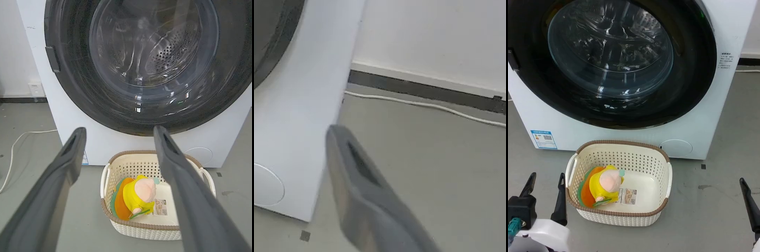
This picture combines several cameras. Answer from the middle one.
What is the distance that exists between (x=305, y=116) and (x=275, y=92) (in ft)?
0.180

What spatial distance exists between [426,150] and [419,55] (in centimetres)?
26.4

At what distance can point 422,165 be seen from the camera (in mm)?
919

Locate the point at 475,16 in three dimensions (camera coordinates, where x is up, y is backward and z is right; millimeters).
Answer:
(265, -992, 217)

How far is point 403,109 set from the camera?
42.67 inches

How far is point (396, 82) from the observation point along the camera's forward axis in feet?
3.638

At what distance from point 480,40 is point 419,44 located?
13.7 cm

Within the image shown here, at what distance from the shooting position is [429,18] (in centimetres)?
99.8

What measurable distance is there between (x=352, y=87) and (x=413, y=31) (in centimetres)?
22.4

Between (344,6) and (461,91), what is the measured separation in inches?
29.31

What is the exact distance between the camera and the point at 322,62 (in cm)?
46.1

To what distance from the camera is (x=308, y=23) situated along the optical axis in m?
0.431

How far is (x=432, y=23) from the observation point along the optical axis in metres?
1.005

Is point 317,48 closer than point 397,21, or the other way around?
point 317,48

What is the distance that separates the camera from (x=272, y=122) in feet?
1.727

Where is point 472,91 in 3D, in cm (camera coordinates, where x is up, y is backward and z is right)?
(9.5, -111.0, 23.2)

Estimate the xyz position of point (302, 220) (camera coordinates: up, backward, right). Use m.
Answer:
(-0.175, -0.668, -0.135)

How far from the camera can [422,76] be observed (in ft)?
3.591

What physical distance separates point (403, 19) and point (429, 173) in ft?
1.290
